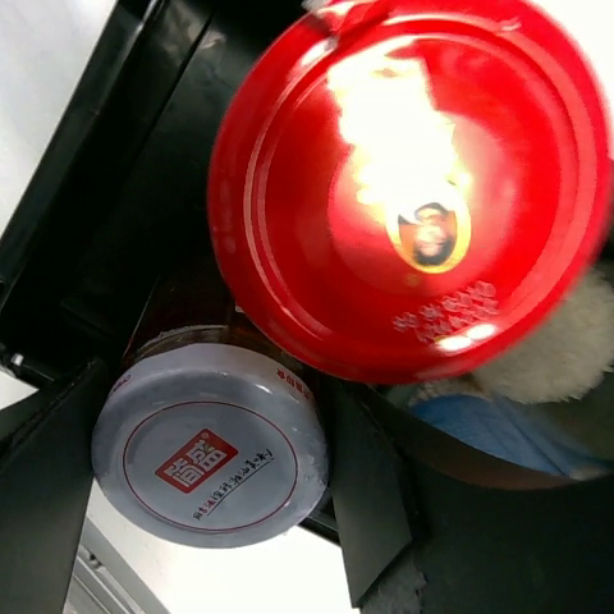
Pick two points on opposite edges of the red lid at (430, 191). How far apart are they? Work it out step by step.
Physical size ≈ 6.4 cm
Edge pixels: (209, 191), (610, 191)
Apparent size = 610 − 209 = 401 px
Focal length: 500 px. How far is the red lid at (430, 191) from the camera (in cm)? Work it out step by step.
Depth = focal length × physical size / apparent size = 500 × 6.4 / 401 = 8.0 cm
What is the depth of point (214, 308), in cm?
12.9
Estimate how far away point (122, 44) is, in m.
0.126
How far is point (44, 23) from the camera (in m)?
0.193
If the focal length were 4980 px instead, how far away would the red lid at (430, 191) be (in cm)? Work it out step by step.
Depth = focal length × physical size / apparent size = 4980 × 6.4 / 401 = 79.5 cm
